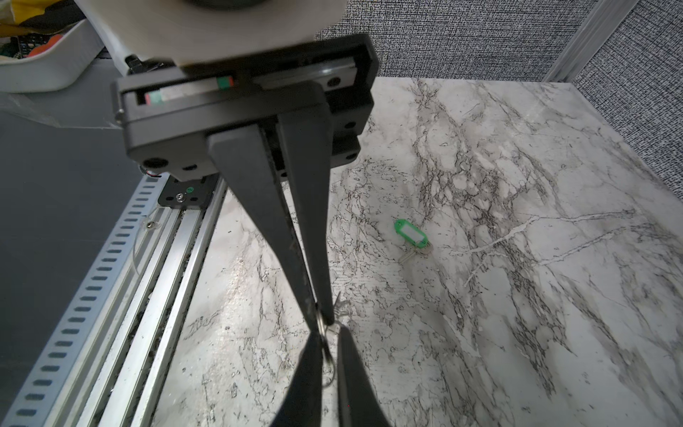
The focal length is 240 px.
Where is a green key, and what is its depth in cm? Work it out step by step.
Location: (410, 233)
Opposite edges: (395, 221), (426, 244)
Apparent size = sqrt((426 - 395)^2 + (244 - 221)^2) = 39 px
True size: about 5.0 cm
Depth = focal length * true size / apparent size = 240 * 5.0 / 39 = 30.8 cm
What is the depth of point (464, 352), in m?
0.26
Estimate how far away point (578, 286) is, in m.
0.30
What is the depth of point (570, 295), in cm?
29.0
